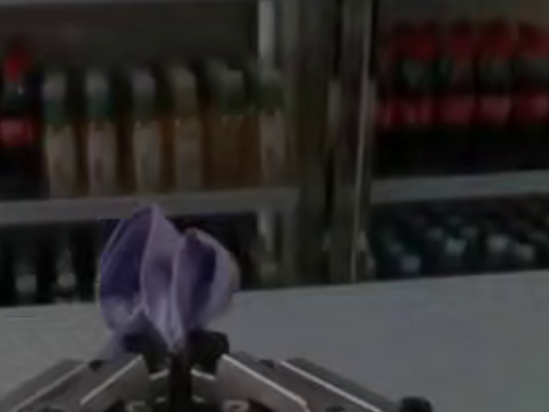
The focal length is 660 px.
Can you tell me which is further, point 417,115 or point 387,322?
point 417,115

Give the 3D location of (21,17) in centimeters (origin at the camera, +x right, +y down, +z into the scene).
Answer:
(-49.9, -37.5, 122.8)

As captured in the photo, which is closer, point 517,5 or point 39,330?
point 39,330

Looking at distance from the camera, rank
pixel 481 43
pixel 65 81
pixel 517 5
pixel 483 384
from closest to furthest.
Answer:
pixel 483 384 → pixel 65 81 → pixel 481 43 → pixel 517 5

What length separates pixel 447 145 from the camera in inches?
48.17

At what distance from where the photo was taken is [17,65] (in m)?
1.006

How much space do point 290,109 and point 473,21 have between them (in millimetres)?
591

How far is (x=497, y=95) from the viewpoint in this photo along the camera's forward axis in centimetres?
121.6

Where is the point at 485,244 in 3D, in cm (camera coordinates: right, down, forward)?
(37.2, 6.7, 130.3)

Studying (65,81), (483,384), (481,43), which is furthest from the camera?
(481,43)

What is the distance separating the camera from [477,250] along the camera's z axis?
1313mm

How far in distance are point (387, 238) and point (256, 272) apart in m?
0.288

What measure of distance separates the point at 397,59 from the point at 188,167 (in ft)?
1.301

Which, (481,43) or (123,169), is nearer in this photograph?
(123,169)

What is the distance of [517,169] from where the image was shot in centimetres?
126.9

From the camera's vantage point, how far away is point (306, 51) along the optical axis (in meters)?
1.103

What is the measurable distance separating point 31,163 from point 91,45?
1.190 ft

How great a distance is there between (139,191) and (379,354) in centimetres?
63.0

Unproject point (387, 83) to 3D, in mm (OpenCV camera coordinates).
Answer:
(180, -205, 1149)

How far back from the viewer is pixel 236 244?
1.286m

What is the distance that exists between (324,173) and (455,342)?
0.530 metres

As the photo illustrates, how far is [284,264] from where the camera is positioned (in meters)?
1.219

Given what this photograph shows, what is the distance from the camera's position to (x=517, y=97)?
123.0 cm
